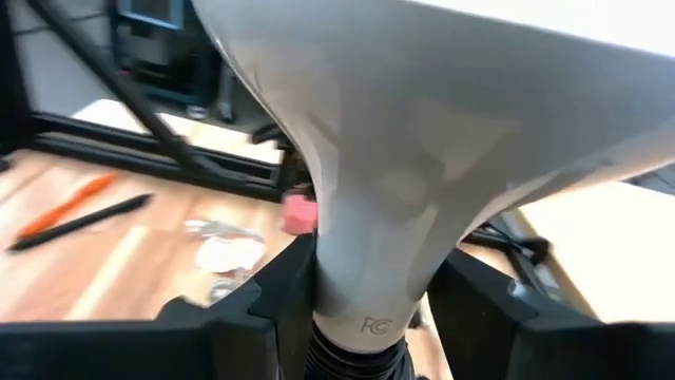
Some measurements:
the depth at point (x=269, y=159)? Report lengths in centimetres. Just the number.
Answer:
52.2
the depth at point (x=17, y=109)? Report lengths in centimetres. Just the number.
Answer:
42.2
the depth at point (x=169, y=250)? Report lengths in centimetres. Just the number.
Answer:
35.8
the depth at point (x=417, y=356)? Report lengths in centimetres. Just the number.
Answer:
35.0
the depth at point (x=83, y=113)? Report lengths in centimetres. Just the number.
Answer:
47.0
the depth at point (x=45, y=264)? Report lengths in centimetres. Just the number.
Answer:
30.8
